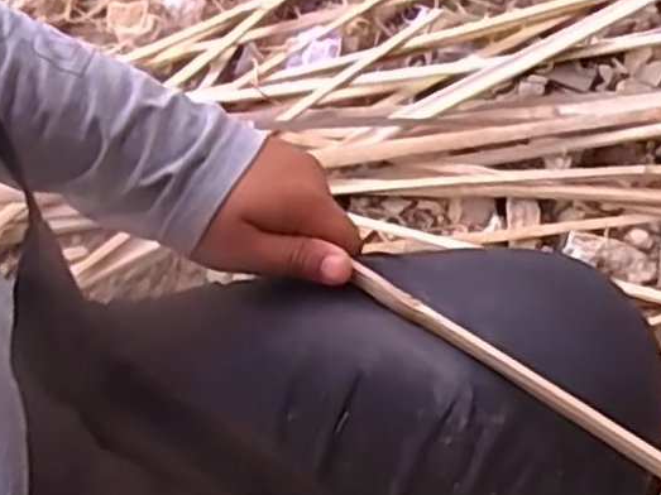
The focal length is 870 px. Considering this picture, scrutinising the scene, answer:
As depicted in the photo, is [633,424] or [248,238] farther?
[248,238]

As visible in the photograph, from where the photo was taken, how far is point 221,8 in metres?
1.10

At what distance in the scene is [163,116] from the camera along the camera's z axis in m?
0.44

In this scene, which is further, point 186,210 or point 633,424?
point 186,210

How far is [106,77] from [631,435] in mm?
299

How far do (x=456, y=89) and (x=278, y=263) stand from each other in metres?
0.60

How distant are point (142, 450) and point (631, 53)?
36.95 inches

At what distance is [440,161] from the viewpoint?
0.93m

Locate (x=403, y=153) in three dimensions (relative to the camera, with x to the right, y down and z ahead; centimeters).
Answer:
(7.7, -9.9, 91.8)

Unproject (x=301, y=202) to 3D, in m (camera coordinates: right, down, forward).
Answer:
(-0.015, -0.023, 0.451)

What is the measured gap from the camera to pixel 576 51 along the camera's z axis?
3.412 feet

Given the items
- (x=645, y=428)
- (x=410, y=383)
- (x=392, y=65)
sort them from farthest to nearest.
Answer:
(x=392, y=65), (x=410, y=383), (x=645, y=428)

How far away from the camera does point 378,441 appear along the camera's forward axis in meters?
0.41

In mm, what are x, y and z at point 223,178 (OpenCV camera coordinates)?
(-55, -35, 441)

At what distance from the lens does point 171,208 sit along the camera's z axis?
441 millimetres

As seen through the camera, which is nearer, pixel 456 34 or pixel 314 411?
pixel 314 411

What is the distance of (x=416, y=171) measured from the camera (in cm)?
91.6

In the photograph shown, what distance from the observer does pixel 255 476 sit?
30.2 cm

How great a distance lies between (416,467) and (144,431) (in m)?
0.18

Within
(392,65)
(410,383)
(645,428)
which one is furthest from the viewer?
(392,65)

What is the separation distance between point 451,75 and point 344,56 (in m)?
0.13

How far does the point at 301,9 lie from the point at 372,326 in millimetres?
750

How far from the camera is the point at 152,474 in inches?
10.41
